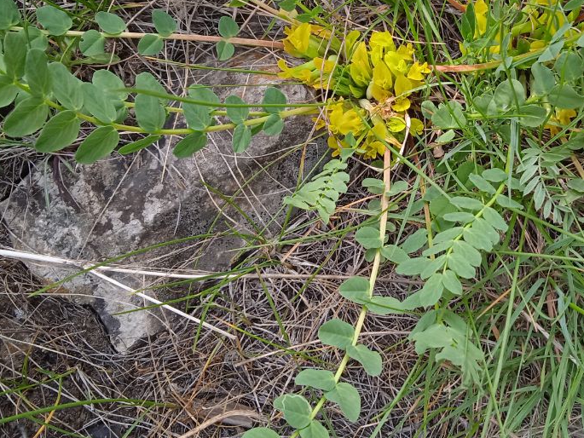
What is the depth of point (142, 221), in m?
0.61
